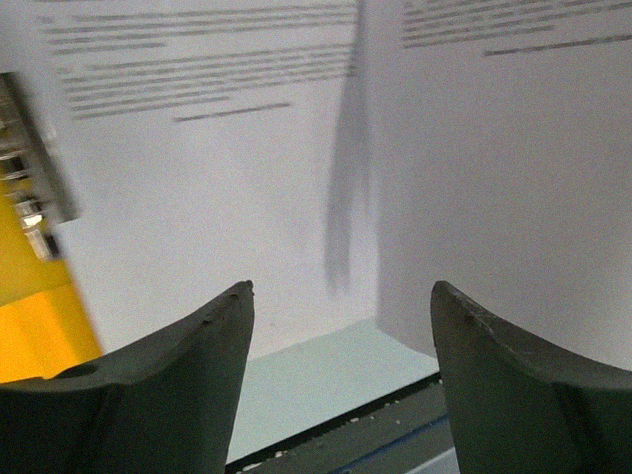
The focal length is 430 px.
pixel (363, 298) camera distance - 34.4 cm.
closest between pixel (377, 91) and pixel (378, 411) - Pixel (377, 91).
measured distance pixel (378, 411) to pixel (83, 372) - 38.0 cm.
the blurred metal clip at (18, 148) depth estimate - 21.1 cm.
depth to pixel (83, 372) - 7.6 cm.
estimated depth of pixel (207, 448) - 10.0 cm.
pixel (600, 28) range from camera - 17.2 cm.
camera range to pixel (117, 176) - 23.5 cm.
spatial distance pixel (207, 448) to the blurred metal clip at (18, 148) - 18.5 cm.
